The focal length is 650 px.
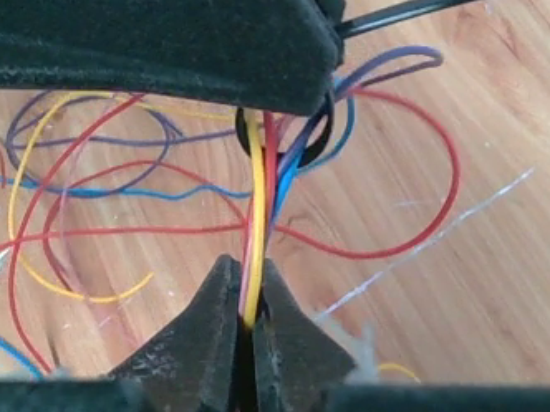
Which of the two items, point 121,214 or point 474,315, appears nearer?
point 121,214

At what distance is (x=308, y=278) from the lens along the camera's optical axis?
314mm

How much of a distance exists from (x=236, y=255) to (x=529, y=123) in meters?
0.21

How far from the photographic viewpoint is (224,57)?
0.301ft

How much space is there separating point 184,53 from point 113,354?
212 millimetres

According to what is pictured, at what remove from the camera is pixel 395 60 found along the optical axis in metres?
0.39

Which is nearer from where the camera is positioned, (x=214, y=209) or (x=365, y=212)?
(x=214, y=209)

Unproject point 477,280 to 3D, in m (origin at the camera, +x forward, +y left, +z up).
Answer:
(0.336, -0.104, -0.038)

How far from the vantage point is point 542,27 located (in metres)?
0.44

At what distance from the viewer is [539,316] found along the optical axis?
0.34m

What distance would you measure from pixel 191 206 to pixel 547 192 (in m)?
0.21

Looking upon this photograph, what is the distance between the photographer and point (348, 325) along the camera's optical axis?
12.13 inches

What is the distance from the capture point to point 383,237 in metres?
0.34

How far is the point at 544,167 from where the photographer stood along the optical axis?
382mm

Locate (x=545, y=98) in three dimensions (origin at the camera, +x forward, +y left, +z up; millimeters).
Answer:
(408, -170, 68)

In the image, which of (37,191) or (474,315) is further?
(474,315)

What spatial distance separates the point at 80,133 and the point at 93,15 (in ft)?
0.81

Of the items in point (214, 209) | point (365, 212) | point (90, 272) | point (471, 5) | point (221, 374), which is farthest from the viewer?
point (471, 5)

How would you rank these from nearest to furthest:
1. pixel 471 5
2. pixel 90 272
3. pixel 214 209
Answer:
1. pixel 90 272
2. pixel 214 209
3. pixel 471 5

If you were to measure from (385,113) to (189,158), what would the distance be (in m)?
0.12

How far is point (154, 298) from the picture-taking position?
11.47 inches

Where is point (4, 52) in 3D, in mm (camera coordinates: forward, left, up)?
(85, 37, 21)

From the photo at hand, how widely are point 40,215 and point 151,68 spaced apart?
22.5 cm
